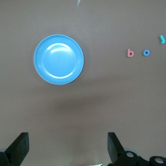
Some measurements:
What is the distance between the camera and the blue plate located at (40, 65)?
54 centimetres

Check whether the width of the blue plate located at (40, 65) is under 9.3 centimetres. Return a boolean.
False

